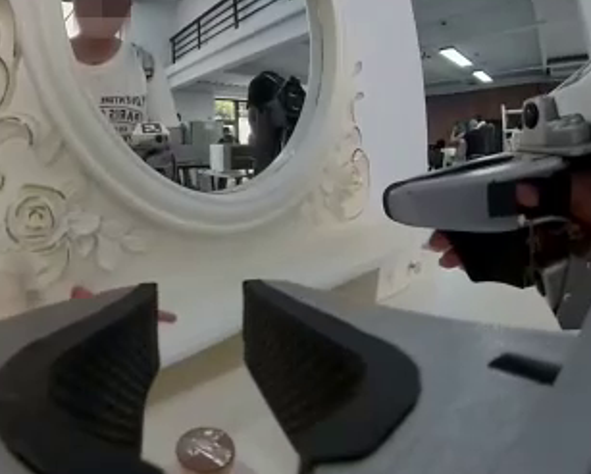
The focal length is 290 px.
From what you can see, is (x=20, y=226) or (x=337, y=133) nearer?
(x=20, y=226)

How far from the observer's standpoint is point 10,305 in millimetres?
209

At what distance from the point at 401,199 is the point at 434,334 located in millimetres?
137

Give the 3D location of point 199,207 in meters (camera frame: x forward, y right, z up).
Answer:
(0.340, -0.113, 0.033)

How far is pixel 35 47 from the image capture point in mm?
154

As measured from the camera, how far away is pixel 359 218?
2.006ft

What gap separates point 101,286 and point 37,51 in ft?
0.856

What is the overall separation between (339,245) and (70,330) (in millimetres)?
512

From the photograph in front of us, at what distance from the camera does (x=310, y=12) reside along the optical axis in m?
0.458

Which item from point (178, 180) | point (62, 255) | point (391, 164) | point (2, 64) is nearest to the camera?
point (2, 64)

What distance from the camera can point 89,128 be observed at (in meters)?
0.218

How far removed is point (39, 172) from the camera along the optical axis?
7.94 inches

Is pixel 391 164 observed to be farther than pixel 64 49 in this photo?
Yes

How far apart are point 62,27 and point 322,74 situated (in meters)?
0.435

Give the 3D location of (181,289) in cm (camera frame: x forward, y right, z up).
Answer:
(34.1, -13.0, -6.8)

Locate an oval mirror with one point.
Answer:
(189, 27)

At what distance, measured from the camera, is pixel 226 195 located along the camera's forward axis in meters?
0.386

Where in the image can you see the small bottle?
[206, 455]

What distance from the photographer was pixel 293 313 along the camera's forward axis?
0.279ft
